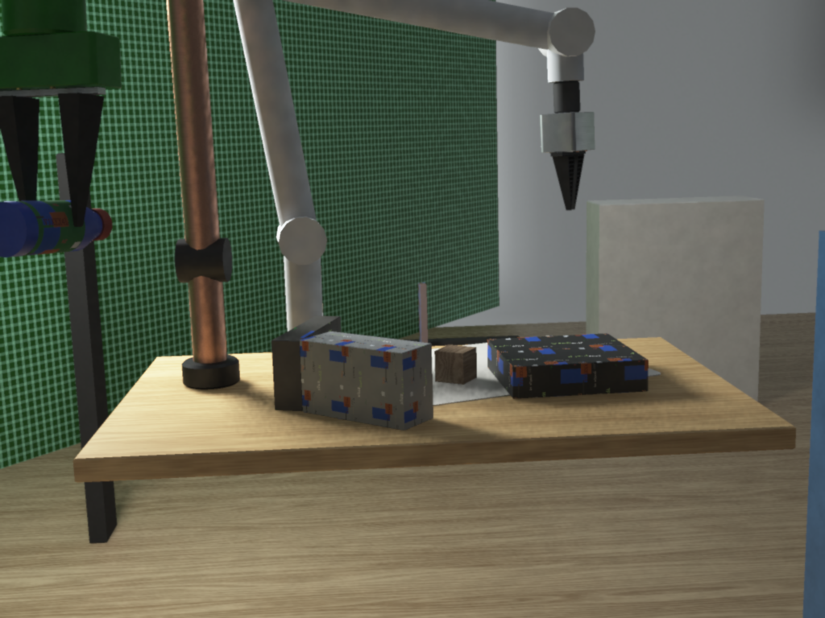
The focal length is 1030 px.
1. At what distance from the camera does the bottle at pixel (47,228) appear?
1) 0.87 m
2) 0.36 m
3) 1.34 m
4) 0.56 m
1)
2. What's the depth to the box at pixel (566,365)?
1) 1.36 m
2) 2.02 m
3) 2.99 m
1)
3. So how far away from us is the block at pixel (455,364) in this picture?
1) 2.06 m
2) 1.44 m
2)
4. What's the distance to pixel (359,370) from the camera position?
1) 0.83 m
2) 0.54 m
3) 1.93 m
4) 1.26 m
4)
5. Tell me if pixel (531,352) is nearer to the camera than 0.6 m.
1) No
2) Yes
1)
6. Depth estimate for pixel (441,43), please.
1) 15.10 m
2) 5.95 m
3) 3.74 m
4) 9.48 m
2)
